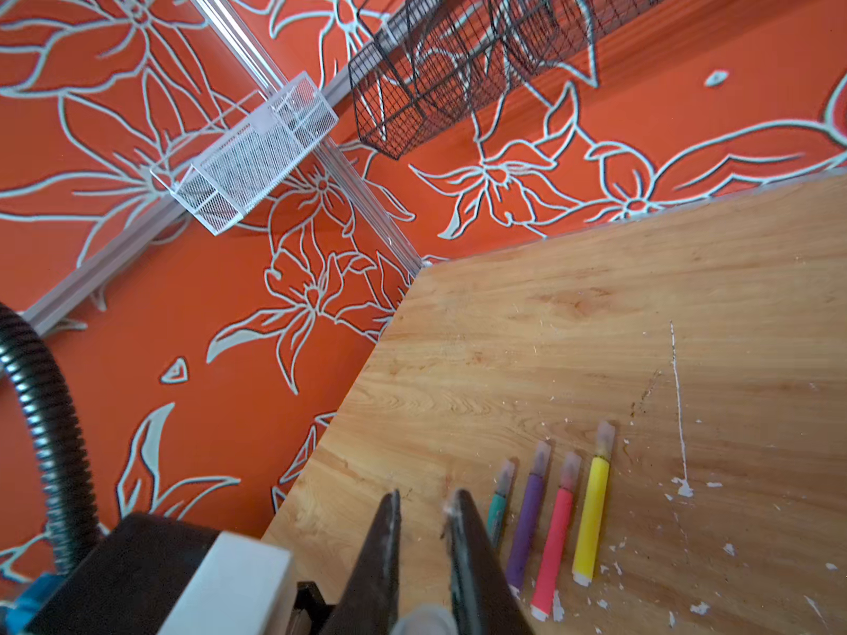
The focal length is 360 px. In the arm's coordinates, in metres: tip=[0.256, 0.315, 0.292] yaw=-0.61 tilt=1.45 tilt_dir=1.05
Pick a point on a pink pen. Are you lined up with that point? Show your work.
Pink pen: at (542, 600)
Where the gripper would land if lowered vertically: (422, 510)
Offset right in the image ≈ -0.080 m (measured parallel to the ground, though from here the point appears right of the landing spot)
Offset up in the image ≈ 0.060 m (measured parallel to the ground, though from here the point appears below the landing spot)
Image right, in the arm's axes = (cos(yaw), sin(yaw)) = (cos(-0.61), sin(-0.61)) = (0.820, -0.573)
Image up, in the arm's axes = (-sin(yaw), cos(yaw)) = (0.573, 0.820)
Move = offset right · image right + offset up · image up = -0.080 · (0.820, -0.573) + 0.060 · (0.573, 0.820) = (-0.031, 0.095) m
New position = tip + move = (0.256, 0.315) + (-0.031, 0.095) = (0.225, 0.410) m
Distance to move = √((-0.031)² + 0.095²) = 0.100 m
Lined up (within 0.02 m)? 0.100 ≥ 0.02, so no
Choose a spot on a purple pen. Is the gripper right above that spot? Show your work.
Purple pen: at (535, 483)
Where the gripper would land if lowered vertically: (422, 510)
Offset right in the image ≈ -0.060 m (measured parallel to the ground, though from here the point appears right of the landing spot)
Offset up in the image ≈ 0.149 m
Image right, in the arm's axes = (cos(yaw), sin(yaw)) = (cos(-0.61), sin(-0.61)) = (0.820, -0.573)
Image up, in the arm's axes = (-sin(yaw), cos(yaw)) = (0.573, 0.820)
Move = offset right · image right + offset up · image up = -0.060 · (0.820, -0.573) + 0.149 · (0.573, 0.820) = (0.036, 0.157) m
New position = tip + move = (0.256, 0.315) + (0.036, 0.157) = (0.292, 0.472) m
Distance to move = √(0.036² + 0.157²) = 0.161 m
Lined up (within 0.02 m)? 0.161 ≥ 0.02, so no
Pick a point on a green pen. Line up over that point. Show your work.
Green pen: at (496, 512)
Where the gripper would land if lowered vertically: (422, 510)
Offset right in the image ≈ -0.107 m (measured parallel to the ground, though from here the point appears right of the landing spot)
Offset up in the image ≈ 0.136 m
Image right, in the arm's axes = (cos(yaw), sin(yaw)) = (cos(-0.61), sin(-0.61)) = (0.820, -0.573)
Image up, in the arm's axes = (-sin(yaw), cos(yaw)) = (0.573, 0.820)
Move = offset right · image right + offset up · image up = -0.107 · (0.820, -0.573) + 0.136 · (0.573, 0.820) = (-0.010, 0.173) m
New position = tip + move = (0.256, 0.315) + (-0.010, 0.173) = (0.246, 0.488) m
Distance to move = √((-0.010)² + 0.173²) = 0.173 m
Lined up to begin with (within 0.02 m)? 0.173 ≥ 0.02, so no
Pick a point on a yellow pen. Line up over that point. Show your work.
Yellow pen: at (584, 559)
Where the gripper would land if lowered vertically: (422, 510)
Offset right in the image ≈ -0.036 m (measured parallel to the ground, though from here the point appears right of the landing spot)
Offset up in the image ≈ 0.079 m (measured parallel to the ground, though from here the point appears below the landing spot)
Image right, in the arm's axes = (cos(yaw), sin(yaw)) = (cos(-0.61), sin(-0.61)) = (0.820, -0.573)
Image up, in the arm's axes = (-sin(yaw), cos(yaw)) = (0.573, 0.820)
Move = offset right · image right + offset up · image up = -0.036 · (0.820, -0.573) + 0.079 · (0.573, 0.820) = (0.016, 0.085) m
New position = tip + move = (0.256, 0.315) + (0.016, 0.085) = (0.272, 0.400) m
Distance to move = √(0.016² + 0.085²) = 0.086 m
Lined up to begin with (within 0.02 m)? 0.086 ≥ 0.02, so no
